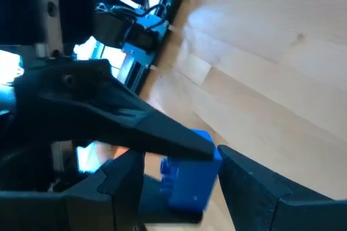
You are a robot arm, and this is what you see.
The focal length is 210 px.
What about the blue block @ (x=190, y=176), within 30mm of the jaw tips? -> yes
